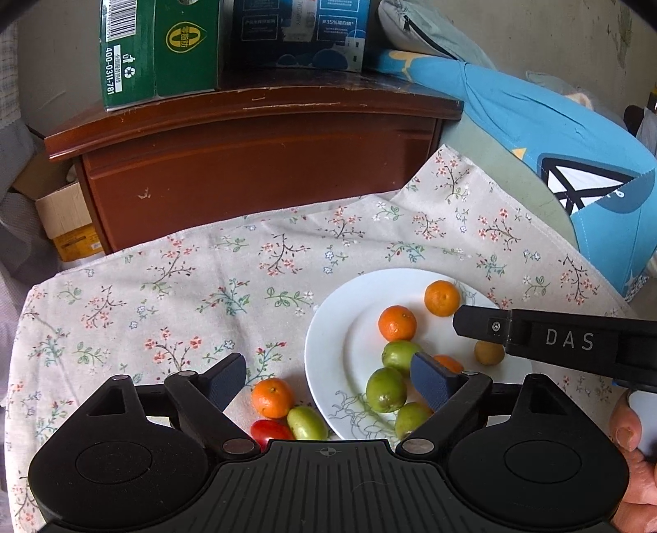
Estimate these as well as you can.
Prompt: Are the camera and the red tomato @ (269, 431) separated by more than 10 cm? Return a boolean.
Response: true

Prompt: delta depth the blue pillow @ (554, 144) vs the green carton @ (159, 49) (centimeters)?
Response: 6.1 cm

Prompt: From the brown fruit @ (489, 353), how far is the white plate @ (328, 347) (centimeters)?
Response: 13.8 cm

